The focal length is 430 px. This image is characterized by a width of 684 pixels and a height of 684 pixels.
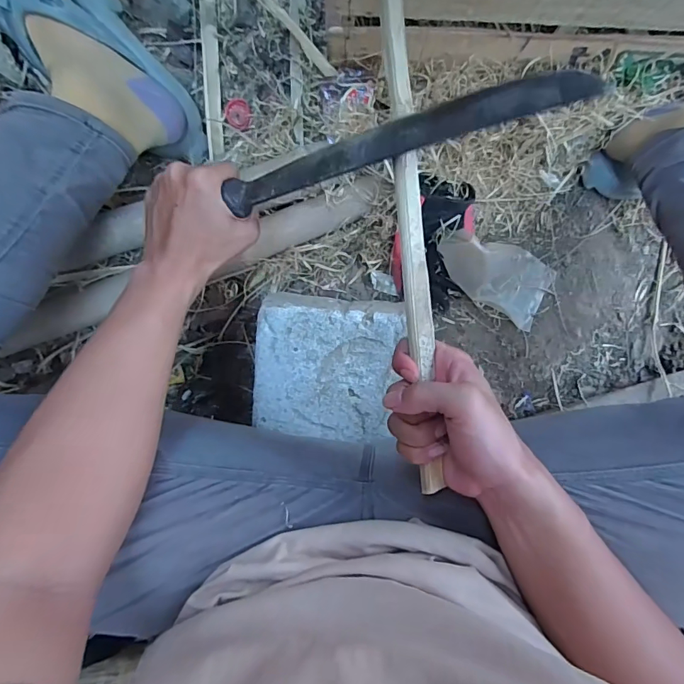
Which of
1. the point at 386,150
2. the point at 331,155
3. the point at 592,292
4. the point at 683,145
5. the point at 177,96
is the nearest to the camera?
the point at 386,150

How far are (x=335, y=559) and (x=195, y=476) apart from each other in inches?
4.92

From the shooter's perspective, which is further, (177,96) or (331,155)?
(177,96)

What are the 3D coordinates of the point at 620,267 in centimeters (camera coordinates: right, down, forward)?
(39.4, -10.6, 58.1)

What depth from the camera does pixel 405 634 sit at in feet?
0.831

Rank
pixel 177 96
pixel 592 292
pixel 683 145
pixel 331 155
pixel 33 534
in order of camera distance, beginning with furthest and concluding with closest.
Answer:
pixel 592 292 → pixel 177 96 → pixel 683 145 → pixel 331 155 → pixel 33 534

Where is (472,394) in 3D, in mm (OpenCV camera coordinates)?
(82, 32, 265)

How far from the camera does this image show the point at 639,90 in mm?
483

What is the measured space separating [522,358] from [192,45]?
587 mm

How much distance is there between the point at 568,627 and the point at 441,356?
7.72 inches

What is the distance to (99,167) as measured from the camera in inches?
17.69

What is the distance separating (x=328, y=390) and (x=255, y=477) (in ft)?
0.510

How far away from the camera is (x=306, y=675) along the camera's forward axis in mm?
234

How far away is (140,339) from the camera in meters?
0.338

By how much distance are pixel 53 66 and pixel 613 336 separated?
745 millimetres

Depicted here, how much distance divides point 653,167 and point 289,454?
0.497 meters

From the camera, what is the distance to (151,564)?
0.341m

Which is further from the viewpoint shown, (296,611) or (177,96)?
(177,96)

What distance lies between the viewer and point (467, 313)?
1.913 feet

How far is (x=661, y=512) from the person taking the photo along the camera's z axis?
0.291 m

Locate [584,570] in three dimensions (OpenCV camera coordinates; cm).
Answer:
(15.8, 14.7, 27.6)

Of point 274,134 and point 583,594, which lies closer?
point 583,594

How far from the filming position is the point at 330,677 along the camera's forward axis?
231mm
